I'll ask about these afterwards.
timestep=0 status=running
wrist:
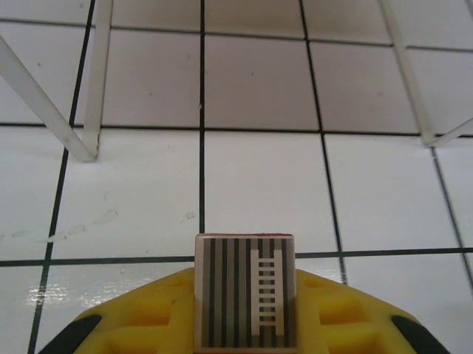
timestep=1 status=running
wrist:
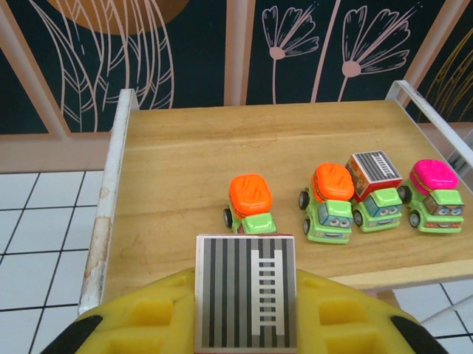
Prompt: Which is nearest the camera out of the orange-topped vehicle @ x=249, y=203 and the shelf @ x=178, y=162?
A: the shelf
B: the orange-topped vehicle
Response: B

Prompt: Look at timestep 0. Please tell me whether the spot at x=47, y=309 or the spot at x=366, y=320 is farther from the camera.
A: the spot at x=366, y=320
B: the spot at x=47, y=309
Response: B

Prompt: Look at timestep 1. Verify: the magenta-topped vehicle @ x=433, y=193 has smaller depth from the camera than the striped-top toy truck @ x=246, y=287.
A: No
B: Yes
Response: A

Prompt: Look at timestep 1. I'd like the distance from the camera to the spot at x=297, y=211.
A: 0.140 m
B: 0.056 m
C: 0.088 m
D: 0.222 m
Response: D

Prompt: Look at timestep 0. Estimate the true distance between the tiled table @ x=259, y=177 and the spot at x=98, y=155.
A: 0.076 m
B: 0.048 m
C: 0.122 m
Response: C

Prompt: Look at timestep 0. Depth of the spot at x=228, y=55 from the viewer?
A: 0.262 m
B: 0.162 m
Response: A

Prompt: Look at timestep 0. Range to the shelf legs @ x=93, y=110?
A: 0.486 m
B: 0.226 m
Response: B

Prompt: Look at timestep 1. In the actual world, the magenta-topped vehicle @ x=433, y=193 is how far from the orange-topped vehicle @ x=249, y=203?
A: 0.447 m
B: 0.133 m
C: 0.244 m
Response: B

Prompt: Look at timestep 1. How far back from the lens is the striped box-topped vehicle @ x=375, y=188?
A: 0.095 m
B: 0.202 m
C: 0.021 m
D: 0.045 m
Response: B

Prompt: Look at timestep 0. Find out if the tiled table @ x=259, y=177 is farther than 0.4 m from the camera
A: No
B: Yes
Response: A

